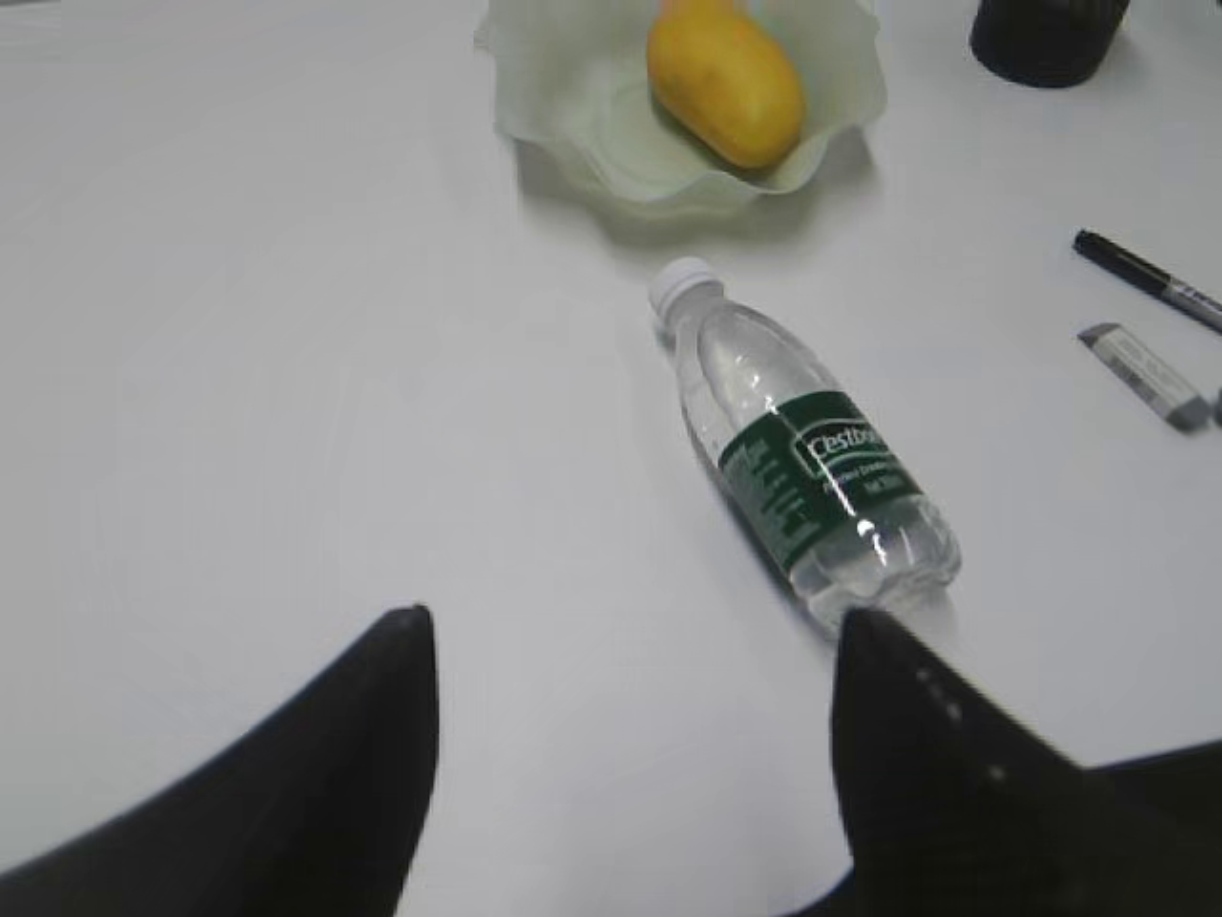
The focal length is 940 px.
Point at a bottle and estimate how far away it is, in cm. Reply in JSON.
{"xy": [810, 459], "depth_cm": 34.9}
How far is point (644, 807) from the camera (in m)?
0.326
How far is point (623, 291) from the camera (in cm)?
46.0
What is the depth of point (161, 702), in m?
0.346
